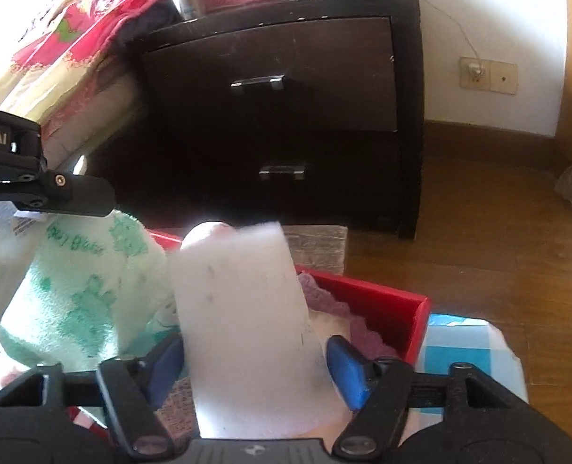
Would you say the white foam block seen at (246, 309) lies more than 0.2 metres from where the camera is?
No.
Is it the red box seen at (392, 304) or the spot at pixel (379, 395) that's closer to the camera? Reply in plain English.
That's the spot at pixel (379, 395).
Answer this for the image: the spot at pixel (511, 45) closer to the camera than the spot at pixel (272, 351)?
No.
